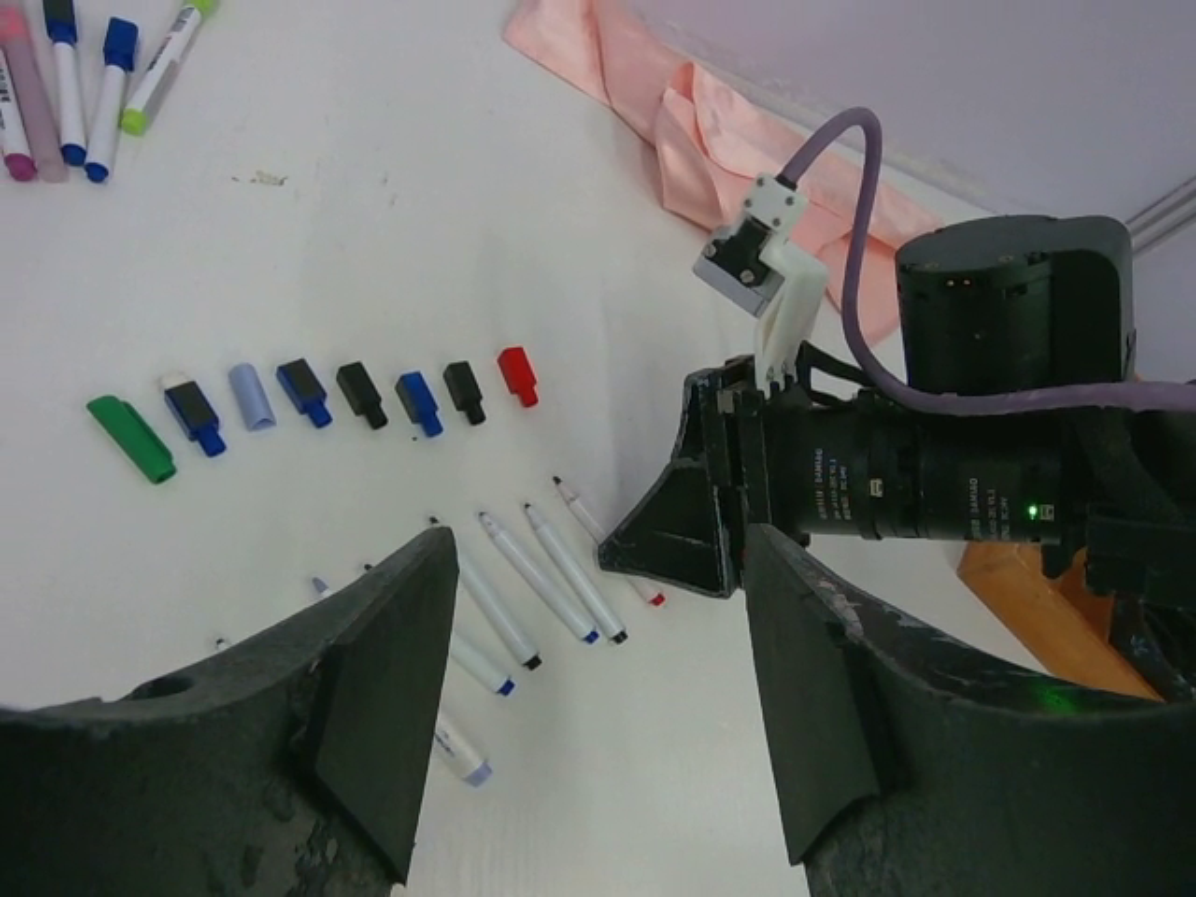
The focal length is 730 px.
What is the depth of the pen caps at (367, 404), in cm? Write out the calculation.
True size ≈ 3.5 cm
Edge pixels: (344, 365), (381, 428)
Apparent size = √((381 − 344)² + (428 − 365)²) = 73 px
Depth = focal length × true size ÷ apparent size = 730 × 3.5 ÷ 73 = 35.0 cm
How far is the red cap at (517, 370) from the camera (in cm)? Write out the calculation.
True size ≈ 3.4 cm
Edge pixels: (510, 348), (528, 405)
Apparent size = √((528 − 510)² + (405 − 348)²) = 60 px
Depth = focal length × true size ÷ apparent size = 730 × 3.4 ÷ 60 = 41.4 cm
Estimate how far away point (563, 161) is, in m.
0.51
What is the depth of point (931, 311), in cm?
23.9
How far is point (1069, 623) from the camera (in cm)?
48.3
